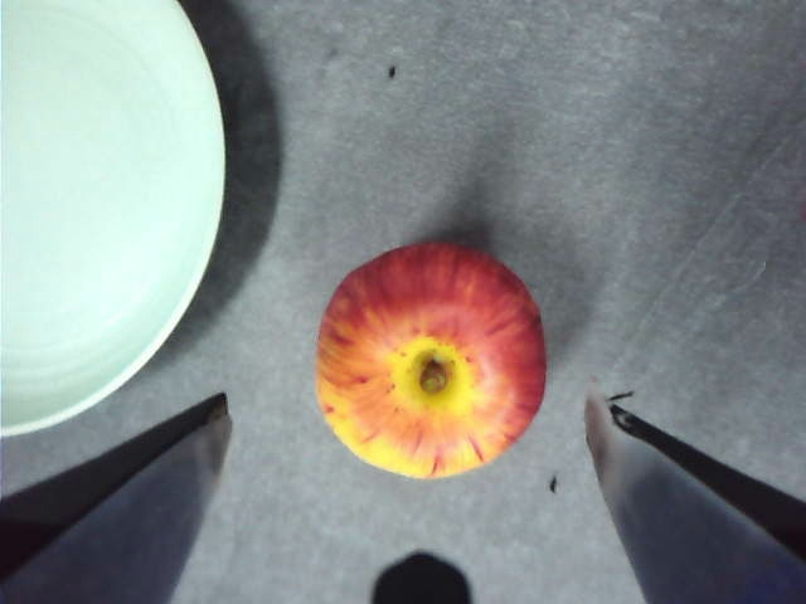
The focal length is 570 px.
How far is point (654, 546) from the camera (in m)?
0.105
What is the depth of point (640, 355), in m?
0.208
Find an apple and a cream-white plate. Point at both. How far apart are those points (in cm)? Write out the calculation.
Apple: at (432, 355), depth ≈ 15.5 cm
Cream-white plate: at (113, 135), depth ≈ 22.7 cm
Gap across the image ≈ 14.8 cm
Depth gap = 22.7 − 15.5 = 7.2 cm
Straight-line distance = √(gap across the image² + depth gap²) = √(14.8² + 7.2²) = 16.5 cm
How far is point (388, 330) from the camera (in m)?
0.154
